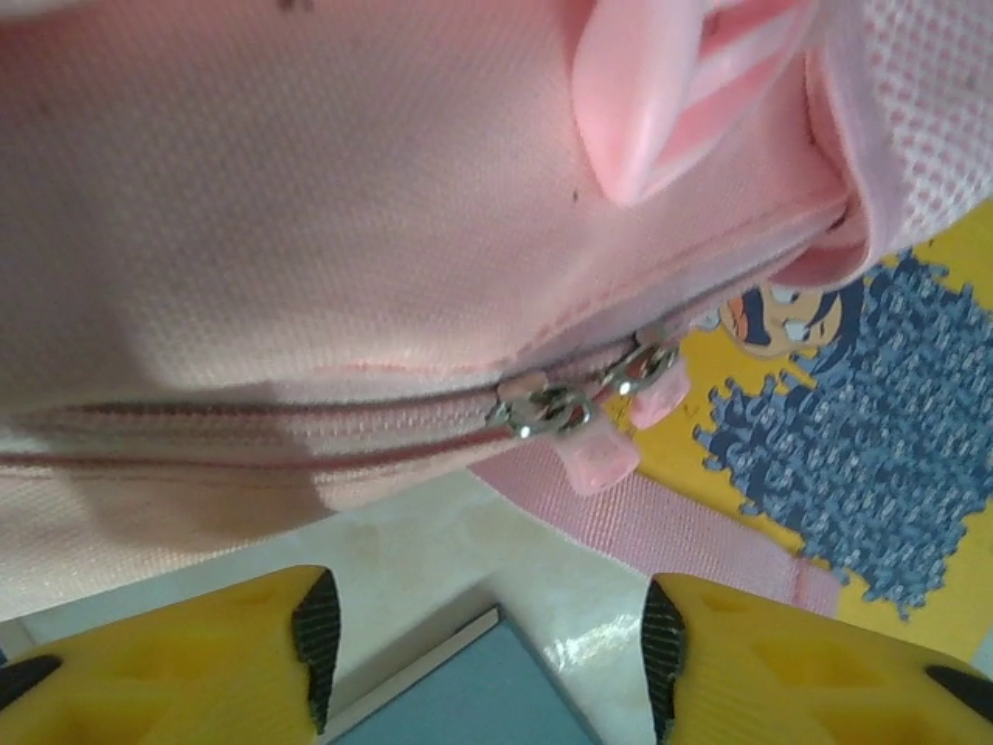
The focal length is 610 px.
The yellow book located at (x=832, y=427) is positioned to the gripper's right.
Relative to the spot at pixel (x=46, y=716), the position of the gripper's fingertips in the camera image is higher.
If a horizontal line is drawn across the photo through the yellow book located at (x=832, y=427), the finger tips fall below it.
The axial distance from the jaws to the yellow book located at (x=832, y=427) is 0.08 m.
